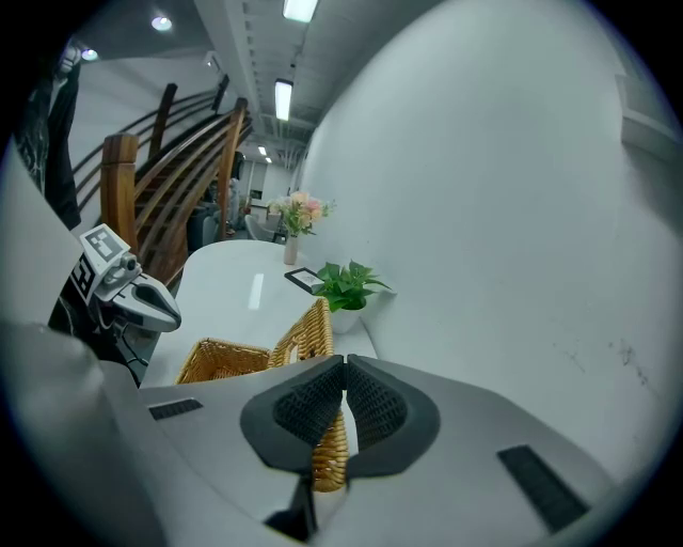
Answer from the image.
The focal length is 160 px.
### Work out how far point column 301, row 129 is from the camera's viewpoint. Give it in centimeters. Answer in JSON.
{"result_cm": 323.5}

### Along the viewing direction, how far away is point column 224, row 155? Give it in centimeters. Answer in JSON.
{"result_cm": 209.6}

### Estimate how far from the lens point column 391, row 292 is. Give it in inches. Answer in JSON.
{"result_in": 16.0}

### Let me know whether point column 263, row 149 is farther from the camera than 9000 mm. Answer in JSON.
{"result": false}

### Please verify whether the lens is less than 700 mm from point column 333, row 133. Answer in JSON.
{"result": false}

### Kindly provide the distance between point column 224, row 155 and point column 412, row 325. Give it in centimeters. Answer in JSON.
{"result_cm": 365.3}

